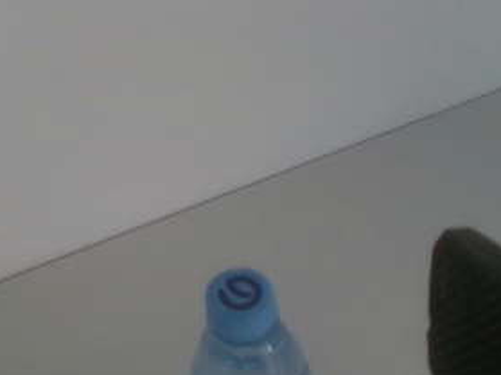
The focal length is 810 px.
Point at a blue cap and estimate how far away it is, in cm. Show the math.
Position in the image: (239, 293)
Endpoints: (238, 270), (244, 343)
Size in pixels = √((244 − 238)² + (343 − 270)²) = 73 px
Physical size ≈ 3.1 cm
Distance from the camera = focal length × physical size ÷ size in pixels = 810 × 3.1 ÷ 73 = 34.4 cm
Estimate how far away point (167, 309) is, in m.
0.562
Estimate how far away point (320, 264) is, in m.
0.576
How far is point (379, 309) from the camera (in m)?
0.536
